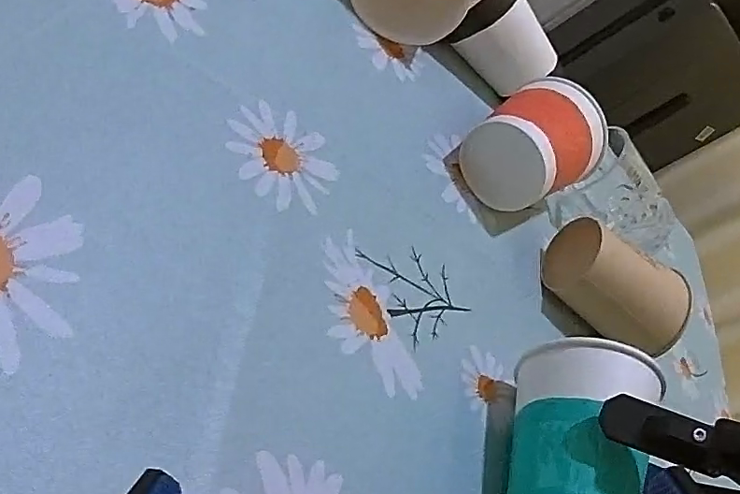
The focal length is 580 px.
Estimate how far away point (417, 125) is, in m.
0.319
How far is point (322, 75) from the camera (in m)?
0.275
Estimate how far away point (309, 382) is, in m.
0.203
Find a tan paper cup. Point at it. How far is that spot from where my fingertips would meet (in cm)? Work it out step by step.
Where the fingertips would meet: pixel (416, 465), depth ≈ 13.1 cm
Tan paper cup: pixel (635, 298), depth ≈ 33.2 cm
Ahead = object depth - fingertip depth = 33.2 - 13.1 = 20.1 cm
Right of the fingertips ≈ 13.2 cm
Down from the fingertips ≈ -4.4 cm
Straight-line distance = sqrt(ahead^2 + right^2 + down^2) = sqrt(20.1^2 + 13.2^2 + (-4.4)^2) = 24.4 cm
